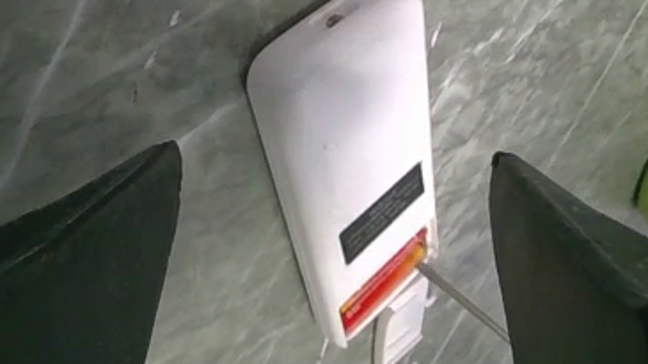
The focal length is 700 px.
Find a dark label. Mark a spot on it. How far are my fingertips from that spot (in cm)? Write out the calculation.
Where the fingertips would meet: pixel (333, 165), depth: about 14.9 cm
Dark label: pixel (405, 192), depth: about 22.6 cm
Ahead = object depth - fingertip depth = 22.6 - 14.9 = 7.7 cm
Right of the fingertips: about 2.0 cm
Down from the fingertips: about 1.8 cm
Straight-line distance = sqrt(ahead^2 + right^2 + down^2) = sqrt(7.7^2 + 2.0^2 + 1.8^2) = 8.2 cm
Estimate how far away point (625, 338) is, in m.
0.072
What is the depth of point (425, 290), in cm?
31.4
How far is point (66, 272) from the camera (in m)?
0.093
